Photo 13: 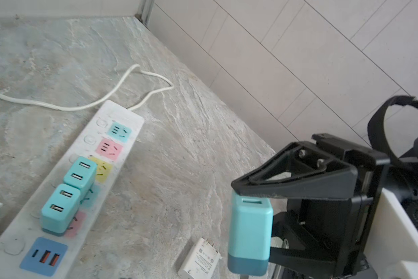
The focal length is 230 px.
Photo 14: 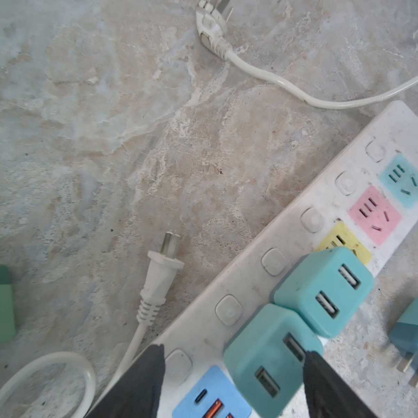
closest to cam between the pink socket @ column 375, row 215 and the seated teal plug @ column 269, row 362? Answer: The seated teal plug
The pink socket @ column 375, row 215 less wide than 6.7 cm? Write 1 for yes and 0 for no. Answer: 1
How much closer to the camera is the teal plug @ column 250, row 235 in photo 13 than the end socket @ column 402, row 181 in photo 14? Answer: 3 cm
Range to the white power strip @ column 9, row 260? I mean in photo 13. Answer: Approximately 24 cm
